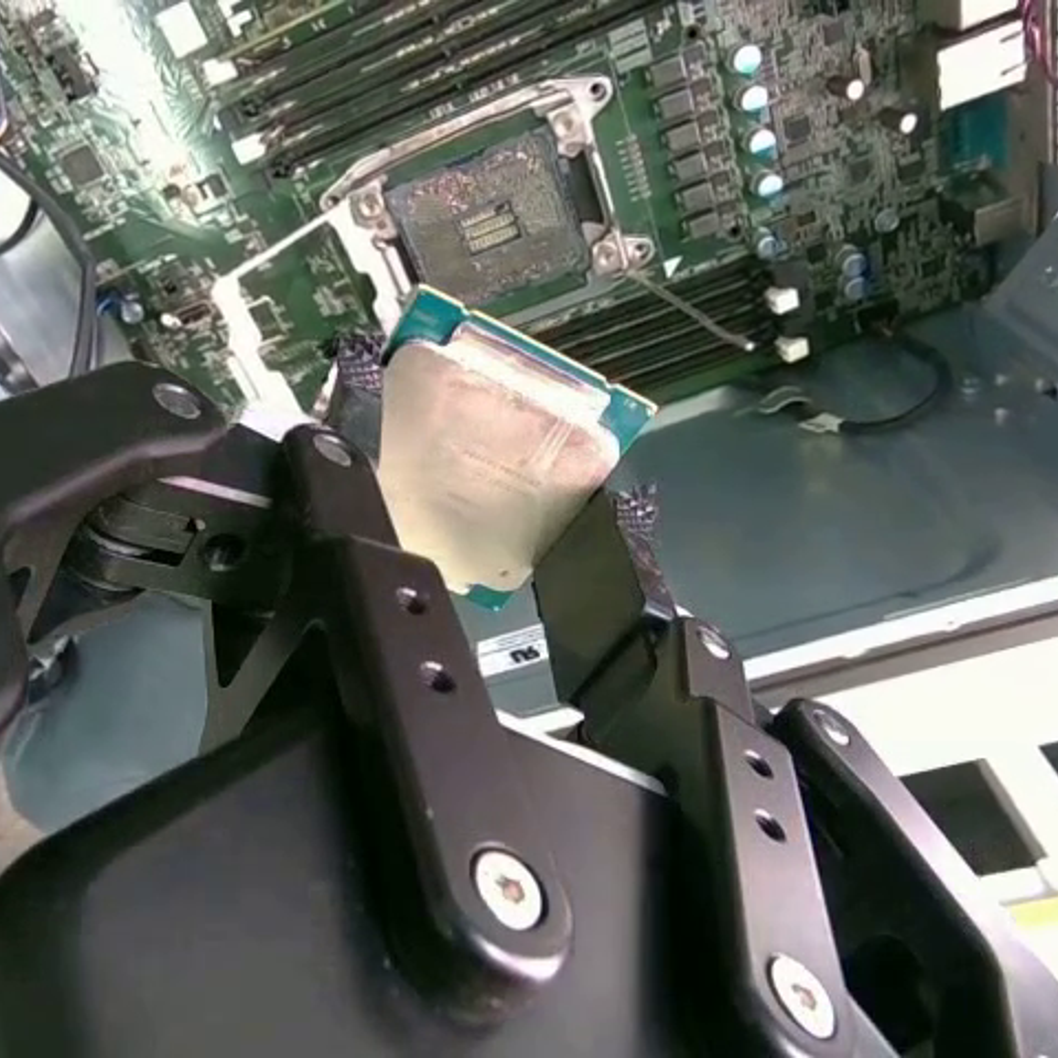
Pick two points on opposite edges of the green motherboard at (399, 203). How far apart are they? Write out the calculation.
True span ≈ 30.4 cm
Endpoints: (67, 203), (951, 203)
Span in pixels = 951 − 67 = 884 px
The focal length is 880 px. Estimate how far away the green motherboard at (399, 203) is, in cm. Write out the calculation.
Depth = focal length × true span / span in pixels = 880 × 30.4 / 884 = 30.3 cm
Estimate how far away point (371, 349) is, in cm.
14.0
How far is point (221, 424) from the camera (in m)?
0.11
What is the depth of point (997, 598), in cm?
20.7
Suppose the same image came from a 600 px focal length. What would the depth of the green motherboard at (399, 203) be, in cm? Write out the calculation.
Depth = focal length × true span / span in pixels = 600 × 30.4 / 884 = 20.6 cm
